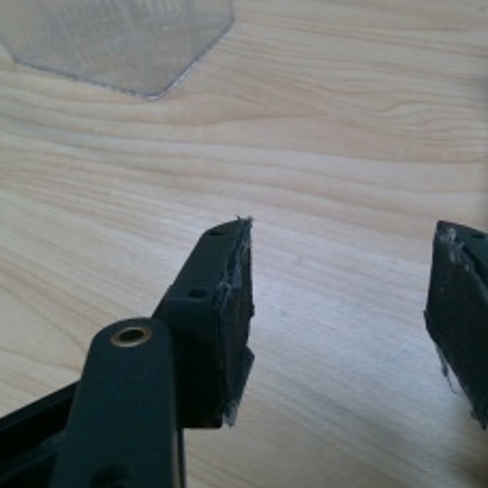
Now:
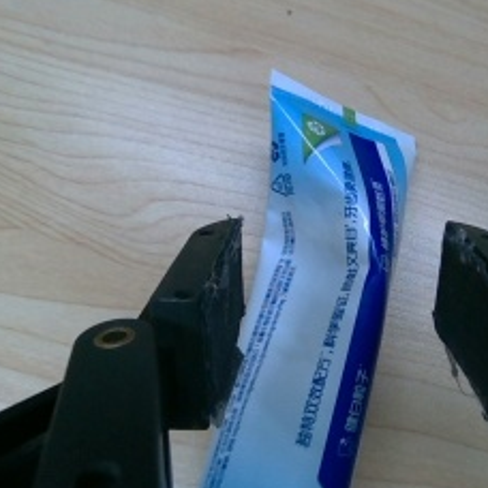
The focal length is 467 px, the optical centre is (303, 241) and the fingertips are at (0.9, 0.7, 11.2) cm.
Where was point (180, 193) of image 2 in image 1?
[424, 98]
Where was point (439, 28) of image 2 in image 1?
out of view
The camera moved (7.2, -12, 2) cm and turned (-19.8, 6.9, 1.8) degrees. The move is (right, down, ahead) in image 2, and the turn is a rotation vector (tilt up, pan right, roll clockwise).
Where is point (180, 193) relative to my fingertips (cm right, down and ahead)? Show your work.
Match in image 1: (424, 98)
Lens distortion: small
Corrected for the turn = (424, 98) rotated by (19.8, -6.9, -1.8) degrees = (374, -105)
Parallax in y = -105 - 193 = -298 px
Pixels from centre = -105 - 241 = -346 px
Depth = (focal length * move down - pixels from centre * move ahead) / parallax = (467 * (-12) - (-346) * 2) / (-298) = (-5604 - (-692)) / (-298) = -4912 / (-298) = 16.5 cm
Right of the camera = (x - centre x) * depth / focal length = (180 - 303) * 16.5 / 467 = -4.3 cm
Down from the camera = (y - centre y) * depth / focal length = (193 - 241) * 16.5 / 467 = -1.7 cm
From the fingertips = (right, down, depth) - fingertips = (-4.3, -1.7, 16.5) - (0.9, 0.7, 11.2) = (-5.2, -2.4, 5.3) cm
Would the fingertips close on that exact spot? no
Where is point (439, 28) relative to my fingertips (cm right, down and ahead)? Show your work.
Match in image 1: out of view, so can't triangulate
Depth by eye ~ 18.9 cm
Right of the camera = (x - centre x) * depth / focal length = (439 - 303) * 18.9 / 467 = 5.5 cm
Down from the camera = (y - centre y) * depth / focal length = (28 - 241) * 18.9 / 467 = -8.6 cm
From the fingertips = (right, down, depth) - fingertips = (5.5, -8.6, 18.9) - (0.9, 0.7, 11.2) = (4.6, -9.3, 7.7) cm
Would the fingertips close on that exact spot? no
